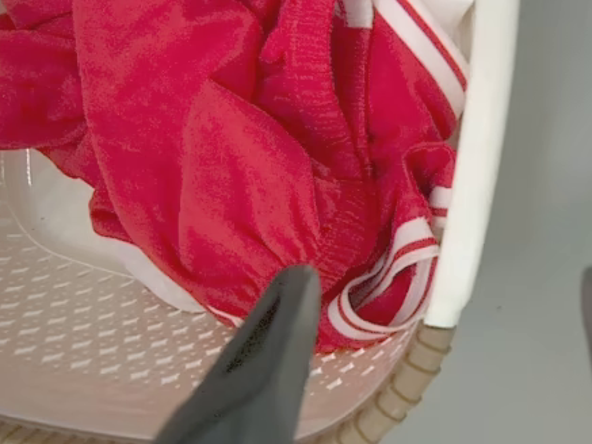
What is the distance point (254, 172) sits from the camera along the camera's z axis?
0.897 ft

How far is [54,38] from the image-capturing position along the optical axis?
1.192 ft

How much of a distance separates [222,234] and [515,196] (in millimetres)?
144

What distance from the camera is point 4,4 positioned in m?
0.38

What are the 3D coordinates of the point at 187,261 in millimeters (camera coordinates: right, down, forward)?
(-44, 17, 297)

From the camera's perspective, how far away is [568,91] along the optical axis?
0.31m

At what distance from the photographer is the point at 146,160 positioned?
325 millimetres

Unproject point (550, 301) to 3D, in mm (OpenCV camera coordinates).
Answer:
(127, 40, 319)

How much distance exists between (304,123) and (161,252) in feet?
0.28

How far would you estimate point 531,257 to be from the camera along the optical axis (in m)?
0.32

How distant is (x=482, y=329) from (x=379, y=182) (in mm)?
100

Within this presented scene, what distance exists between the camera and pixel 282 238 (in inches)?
10.93

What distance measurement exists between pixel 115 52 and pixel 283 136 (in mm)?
104

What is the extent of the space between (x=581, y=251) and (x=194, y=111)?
19.0cm

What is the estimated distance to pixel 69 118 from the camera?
375 mm

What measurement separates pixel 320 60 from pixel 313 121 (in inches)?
1.04

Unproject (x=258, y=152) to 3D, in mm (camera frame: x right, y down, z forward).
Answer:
(-14, -27, 271)

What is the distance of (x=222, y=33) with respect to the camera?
32.0 centimetres
